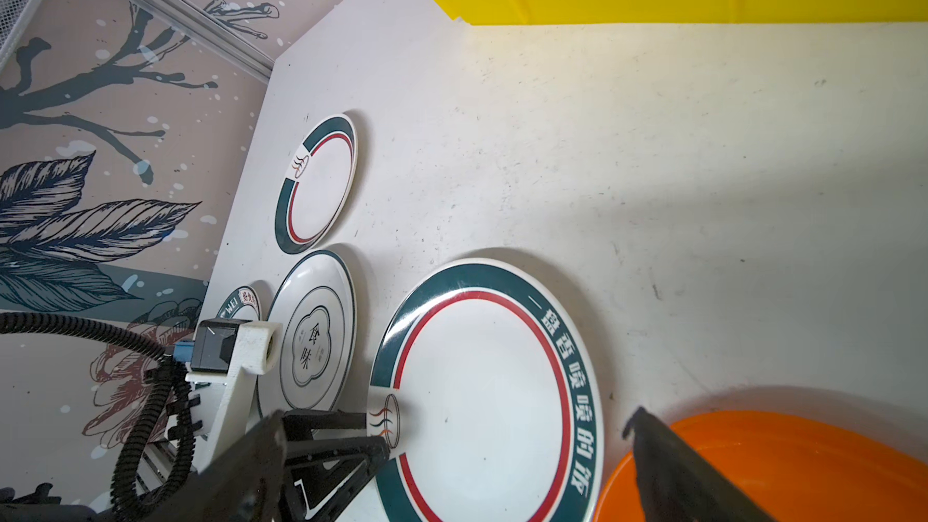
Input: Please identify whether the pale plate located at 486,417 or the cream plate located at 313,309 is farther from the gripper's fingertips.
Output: the cream plate
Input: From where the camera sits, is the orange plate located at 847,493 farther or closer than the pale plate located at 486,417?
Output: closer
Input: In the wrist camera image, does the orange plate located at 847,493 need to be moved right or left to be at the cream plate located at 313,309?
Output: left
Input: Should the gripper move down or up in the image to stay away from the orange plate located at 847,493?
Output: up
